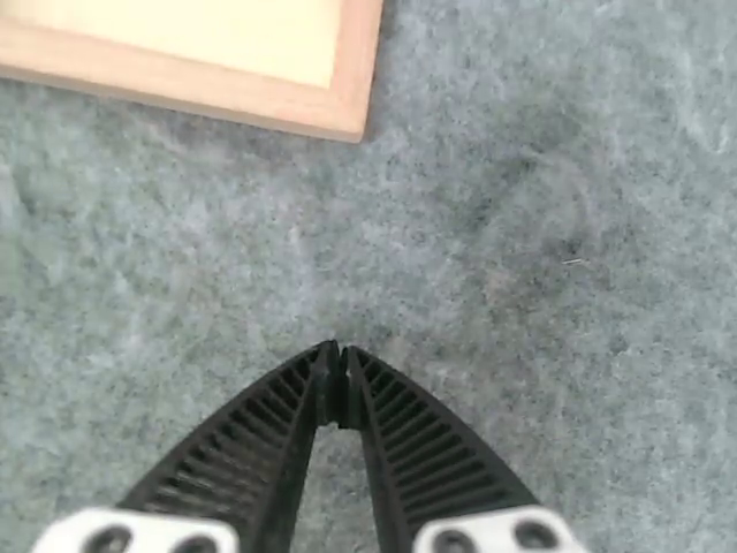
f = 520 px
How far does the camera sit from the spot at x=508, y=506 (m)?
0.078 meters.
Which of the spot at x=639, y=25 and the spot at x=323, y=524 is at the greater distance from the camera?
The spot at x=639, y=25.
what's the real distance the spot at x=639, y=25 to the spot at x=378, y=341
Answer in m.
0.123 meters.
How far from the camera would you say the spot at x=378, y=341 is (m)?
0.135 meters.
